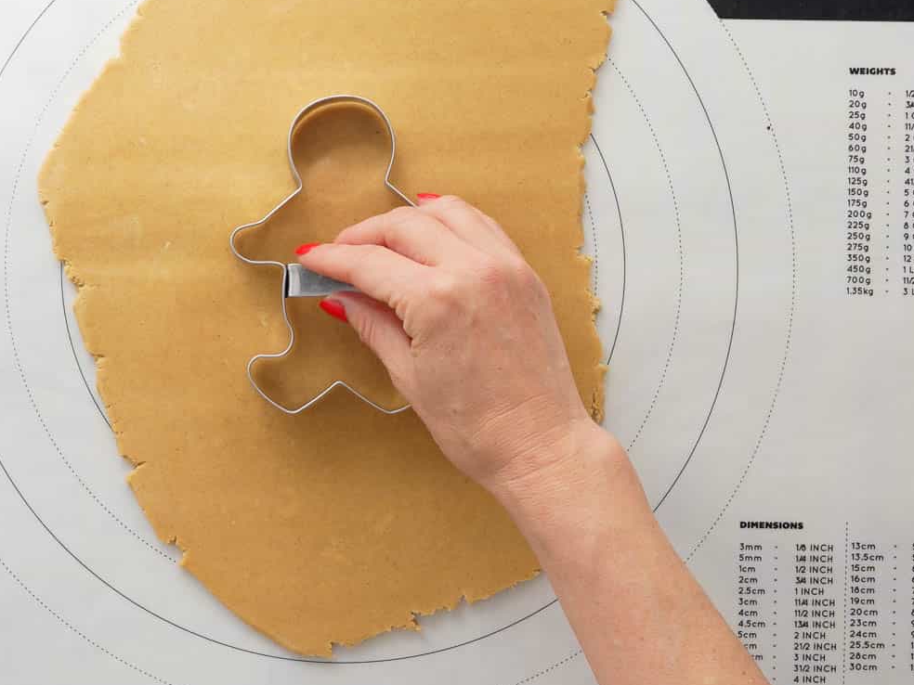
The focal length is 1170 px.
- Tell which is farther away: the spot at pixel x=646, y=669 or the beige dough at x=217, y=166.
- The beige dough at x=217, y=166
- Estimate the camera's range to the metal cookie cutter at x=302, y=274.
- 50.6 centimetres
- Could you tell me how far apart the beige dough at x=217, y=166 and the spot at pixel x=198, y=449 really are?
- 13.1 centimetres
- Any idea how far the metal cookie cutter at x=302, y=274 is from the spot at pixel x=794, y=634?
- 28.7 centimetres
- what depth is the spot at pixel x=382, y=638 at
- 54.8 centimetres
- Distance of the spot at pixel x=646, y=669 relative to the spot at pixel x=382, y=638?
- 15.8 centimetres
